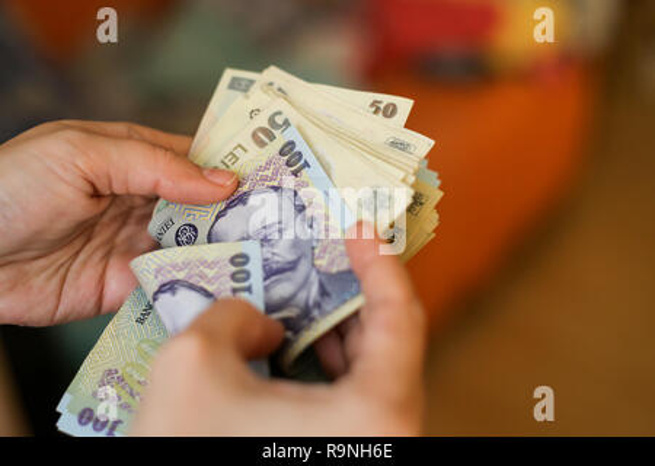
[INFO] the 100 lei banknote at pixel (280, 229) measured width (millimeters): 82
